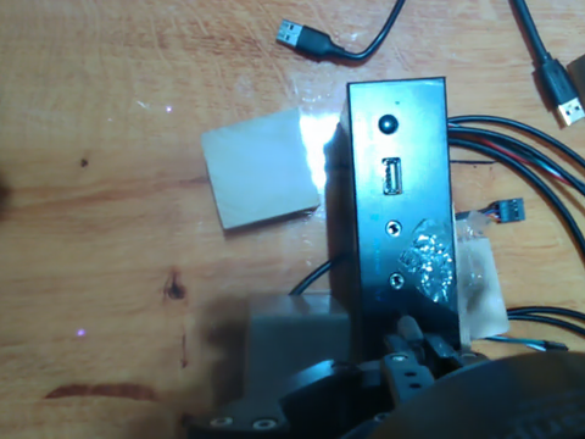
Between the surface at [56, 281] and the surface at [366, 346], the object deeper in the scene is the surface at [56, 281].
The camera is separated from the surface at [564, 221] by 31.2 cm.
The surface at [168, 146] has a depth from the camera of 31.4 cm.
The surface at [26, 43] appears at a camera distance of 31.5 cm.
